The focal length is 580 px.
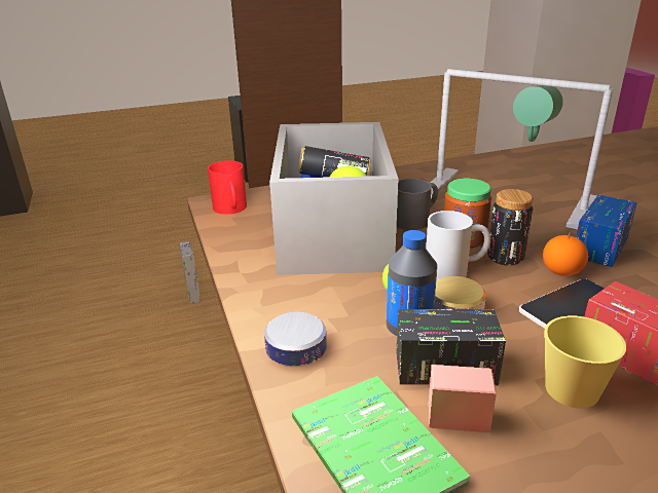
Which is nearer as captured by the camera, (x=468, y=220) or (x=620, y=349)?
(x=620, y=349)

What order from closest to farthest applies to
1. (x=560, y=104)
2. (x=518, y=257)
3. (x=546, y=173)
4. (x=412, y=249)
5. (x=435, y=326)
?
1. (x=435, y=326)
2. (x=412, y=249)
3. (x=518, y=257)
4. (x=560, y=104)
5. (x=546, y=173)

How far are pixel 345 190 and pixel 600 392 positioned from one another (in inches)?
17.82

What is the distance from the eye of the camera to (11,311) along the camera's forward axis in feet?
7.684

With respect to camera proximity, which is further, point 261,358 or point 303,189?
point 303,189

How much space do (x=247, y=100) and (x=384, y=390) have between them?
75.47 inches

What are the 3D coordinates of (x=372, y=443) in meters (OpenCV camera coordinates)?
(0.049, 0.219, 0.641)

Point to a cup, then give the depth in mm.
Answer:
(577, 374), 663 mm

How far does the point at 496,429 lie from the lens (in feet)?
2.195

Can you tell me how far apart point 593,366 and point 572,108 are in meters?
1.572

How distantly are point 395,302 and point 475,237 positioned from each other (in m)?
0.299

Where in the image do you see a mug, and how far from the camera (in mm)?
(414, 203), 1085 mm

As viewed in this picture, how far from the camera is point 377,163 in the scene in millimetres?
1076

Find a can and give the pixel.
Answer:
[329, 161]

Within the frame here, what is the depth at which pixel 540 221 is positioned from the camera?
1133 millimetres

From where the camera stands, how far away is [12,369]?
2032 millimetres

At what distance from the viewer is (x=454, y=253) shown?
36.08 inches

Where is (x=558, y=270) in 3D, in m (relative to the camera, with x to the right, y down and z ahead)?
(0.373, 0.039, 0.935)

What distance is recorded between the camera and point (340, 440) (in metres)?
0.646

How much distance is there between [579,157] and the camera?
1435mm

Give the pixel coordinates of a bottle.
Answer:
(410, 278)
